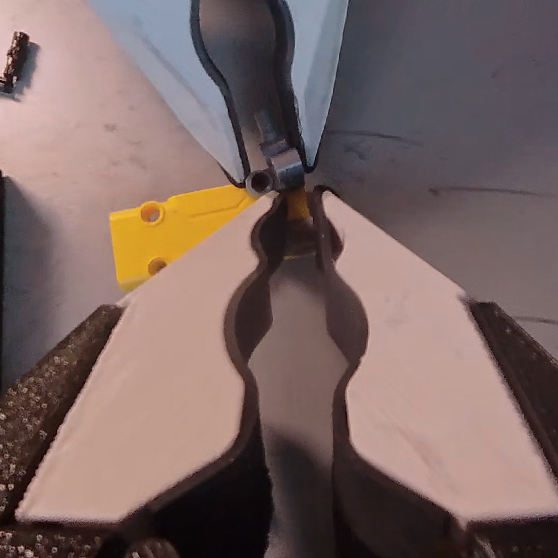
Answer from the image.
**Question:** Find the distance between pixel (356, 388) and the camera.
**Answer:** Around 8.1 centimetres

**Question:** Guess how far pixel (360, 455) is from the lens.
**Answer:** Around 7.2 centimetres

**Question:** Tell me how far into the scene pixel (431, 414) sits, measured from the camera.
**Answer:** Around 7.7 centimetres

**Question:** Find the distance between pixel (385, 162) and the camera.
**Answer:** Around 16.4 centimetres

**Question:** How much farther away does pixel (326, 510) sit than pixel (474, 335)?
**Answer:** Around 5.7 centimetres

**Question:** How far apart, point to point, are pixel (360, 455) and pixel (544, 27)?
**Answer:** Around 15.6 centimetres

